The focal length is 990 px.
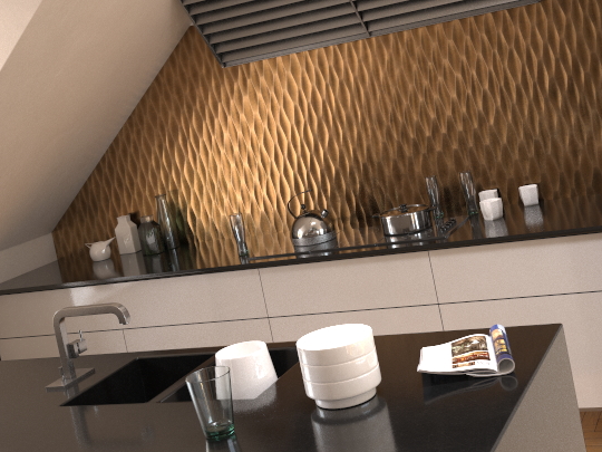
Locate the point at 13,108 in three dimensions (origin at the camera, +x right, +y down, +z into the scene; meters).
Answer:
(-1.18, -0.48, 4.03)

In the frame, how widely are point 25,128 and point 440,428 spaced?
2741mm

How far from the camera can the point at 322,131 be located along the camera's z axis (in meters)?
4.60

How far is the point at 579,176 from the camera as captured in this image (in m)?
4.16

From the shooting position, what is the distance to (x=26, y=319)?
4812 millimetres

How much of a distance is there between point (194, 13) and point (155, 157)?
35.3 inches

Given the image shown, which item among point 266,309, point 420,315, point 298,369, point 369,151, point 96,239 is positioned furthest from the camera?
point 96,239

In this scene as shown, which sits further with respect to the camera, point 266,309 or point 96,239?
point 96,239

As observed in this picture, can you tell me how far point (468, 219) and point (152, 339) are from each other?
1.51 meters

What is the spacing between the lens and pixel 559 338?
254 centimetres

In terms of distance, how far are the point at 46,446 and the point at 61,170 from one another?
102 inches

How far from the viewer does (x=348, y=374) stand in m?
2.28

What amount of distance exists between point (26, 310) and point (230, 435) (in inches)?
109

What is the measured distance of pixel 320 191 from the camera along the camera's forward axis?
15.3ft

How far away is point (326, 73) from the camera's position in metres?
4.53

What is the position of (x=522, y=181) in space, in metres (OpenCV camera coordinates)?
(0.96, -0.19, 4.27)

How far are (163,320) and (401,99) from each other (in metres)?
1.45

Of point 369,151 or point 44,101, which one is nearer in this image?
point 44,101

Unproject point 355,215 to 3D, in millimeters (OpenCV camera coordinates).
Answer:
(252, -49, 4634)

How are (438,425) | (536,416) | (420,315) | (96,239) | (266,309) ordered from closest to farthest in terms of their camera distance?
(438,425) → (536,416) → (420,315) → (266,309) → (96,239)

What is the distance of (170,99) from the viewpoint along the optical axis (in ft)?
16.1

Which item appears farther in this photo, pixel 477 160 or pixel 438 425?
pixel 477 160

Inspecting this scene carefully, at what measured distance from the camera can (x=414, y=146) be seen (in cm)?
443
